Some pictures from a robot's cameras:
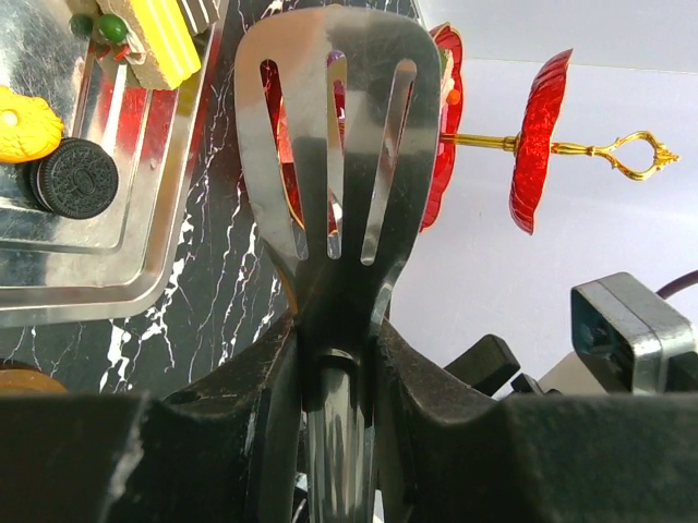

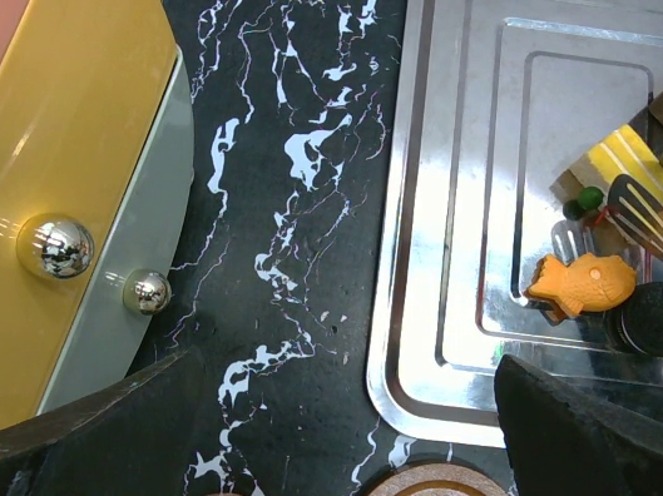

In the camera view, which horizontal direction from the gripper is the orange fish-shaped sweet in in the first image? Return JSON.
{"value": "left"}

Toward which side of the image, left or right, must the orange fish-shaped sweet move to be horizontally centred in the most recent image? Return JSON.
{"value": "left"}

